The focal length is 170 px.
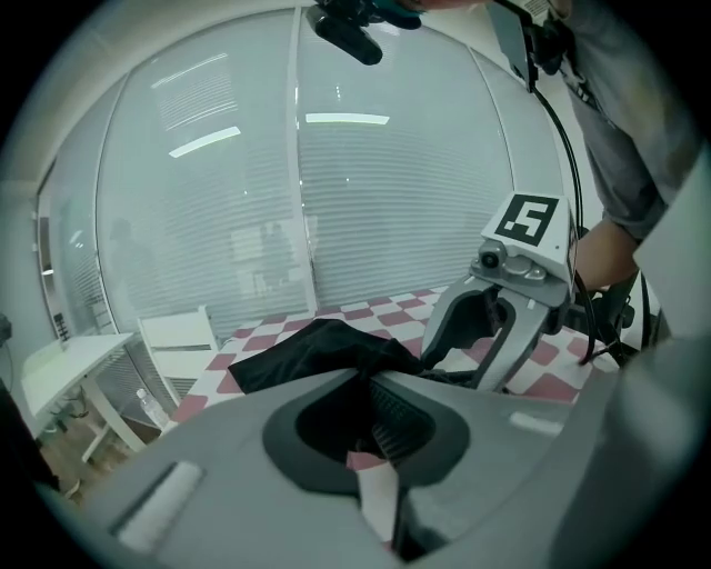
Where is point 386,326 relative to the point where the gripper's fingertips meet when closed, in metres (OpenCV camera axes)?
(0.066, 0.044, 0.289)

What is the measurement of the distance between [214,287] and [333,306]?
429 millimetres

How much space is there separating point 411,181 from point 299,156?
0.394 metres

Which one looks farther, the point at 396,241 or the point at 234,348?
the point at 396,241

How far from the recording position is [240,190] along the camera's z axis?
0.431 m

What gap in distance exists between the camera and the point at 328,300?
1.886 ft

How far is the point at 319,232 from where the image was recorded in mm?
519

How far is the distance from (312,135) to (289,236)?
0.353 m

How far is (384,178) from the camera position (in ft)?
1.689

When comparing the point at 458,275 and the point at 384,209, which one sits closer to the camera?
the point at 384,209

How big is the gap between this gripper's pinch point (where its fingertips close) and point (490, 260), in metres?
0.151

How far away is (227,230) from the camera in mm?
453

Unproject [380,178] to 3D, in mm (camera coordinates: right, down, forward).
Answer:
(84, -370, 512)

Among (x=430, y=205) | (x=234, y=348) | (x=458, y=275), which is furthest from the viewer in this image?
(x=458, y=275)

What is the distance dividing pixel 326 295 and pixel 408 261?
0.320 meters

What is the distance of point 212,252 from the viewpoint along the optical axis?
457 millimetres

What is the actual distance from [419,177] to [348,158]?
266 millimetres

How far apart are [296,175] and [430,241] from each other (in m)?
0.521

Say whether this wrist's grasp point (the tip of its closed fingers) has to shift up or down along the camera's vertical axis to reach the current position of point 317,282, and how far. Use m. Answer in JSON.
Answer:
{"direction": "up", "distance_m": 0.065}

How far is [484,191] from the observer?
23.32 inches

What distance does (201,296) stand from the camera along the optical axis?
0.476 metres

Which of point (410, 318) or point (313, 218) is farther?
point (313, 218)

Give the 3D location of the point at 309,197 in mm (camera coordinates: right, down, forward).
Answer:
(-148, -283, 486)

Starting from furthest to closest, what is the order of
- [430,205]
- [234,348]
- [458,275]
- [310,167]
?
[458,275] > [430,205] > [310,167] > [234,348]

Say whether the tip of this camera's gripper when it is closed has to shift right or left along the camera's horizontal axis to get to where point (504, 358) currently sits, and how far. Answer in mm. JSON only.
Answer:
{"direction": "right", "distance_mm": 107}

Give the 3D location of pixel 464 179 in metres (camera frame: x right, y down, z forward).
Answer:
(0.461, -0.453, 0.564)

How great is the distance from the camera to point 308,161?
45.5 cm
